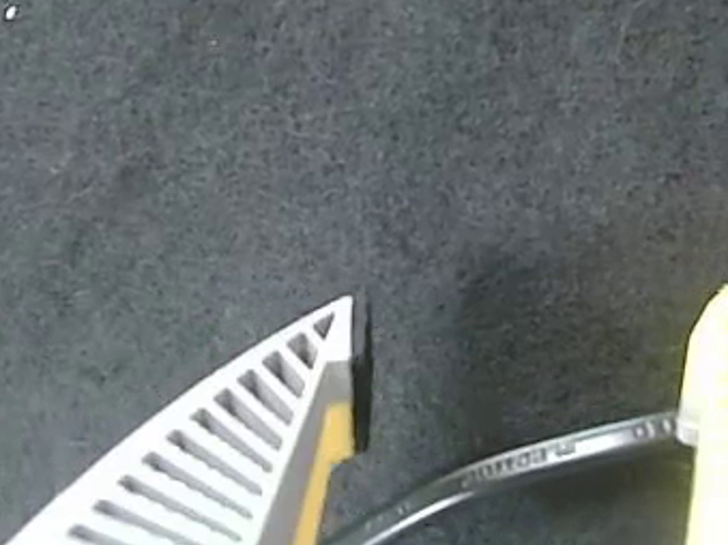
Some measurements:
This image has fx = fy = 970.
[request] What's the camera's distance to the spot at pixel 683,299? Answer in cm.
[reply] I'd say 13.2 cm.
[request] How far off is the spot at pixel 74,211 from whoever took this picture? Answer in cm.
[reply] Roughly 16.0 cm.
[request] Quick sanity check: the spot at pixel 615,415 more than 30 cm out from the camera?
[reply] No.
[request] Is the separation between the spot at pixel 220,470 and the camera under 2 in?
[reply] No.
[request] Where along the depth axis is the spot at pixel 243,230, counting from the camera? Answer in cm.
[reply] 15.1 cm or so.
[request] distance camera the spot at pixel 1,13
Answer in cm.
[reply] It's 16.4 cm away.
